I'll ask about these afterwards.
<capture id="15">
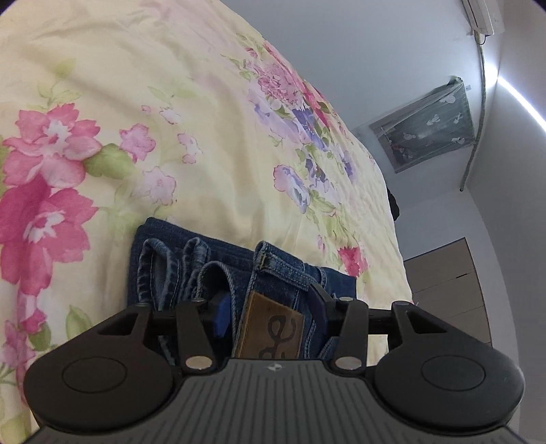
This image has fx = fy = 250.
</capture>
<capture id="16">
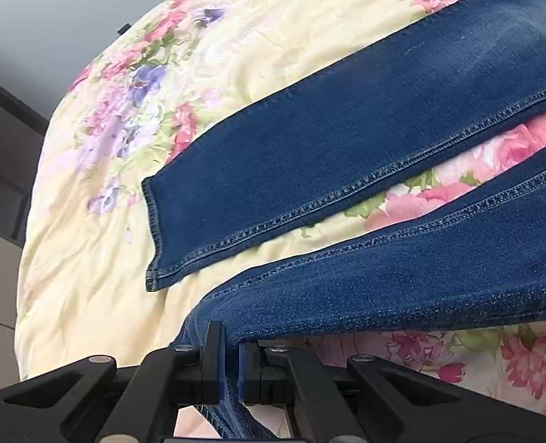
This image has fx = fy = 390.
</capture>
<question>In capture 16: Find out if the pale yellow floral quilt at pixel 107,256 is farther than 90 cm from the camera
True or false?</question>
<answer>False</answer>
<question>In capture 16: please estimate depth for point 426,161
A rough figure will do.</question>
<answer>32 cm</answer>
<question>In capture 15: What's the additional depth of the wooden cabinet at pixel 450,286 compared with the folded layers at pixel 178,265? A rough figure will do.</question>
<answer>227 cm</answer>
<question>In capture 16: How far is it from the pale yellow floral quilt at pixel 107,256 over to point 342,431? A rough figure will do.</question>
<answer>48 cm</answer>
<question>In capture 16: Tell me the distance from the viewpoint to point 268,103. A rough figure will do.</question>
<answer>45 cm</answer>
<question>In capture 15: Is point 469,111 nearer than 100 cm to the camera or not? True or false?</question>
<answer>False</answer>
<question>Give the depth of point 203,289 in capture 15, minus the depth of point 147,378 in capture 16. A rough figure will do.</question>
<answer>5 cm</answer>
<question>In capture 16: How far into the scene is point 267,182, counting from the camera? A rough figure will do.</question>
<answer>39 cm</answer>
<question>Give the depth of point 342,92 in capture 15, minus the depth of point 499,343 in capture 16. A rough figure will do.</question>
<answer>153 cm</answer>
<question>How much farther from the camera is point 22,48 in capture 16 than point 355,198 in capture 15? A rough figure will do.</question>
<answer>129 cm</answer>
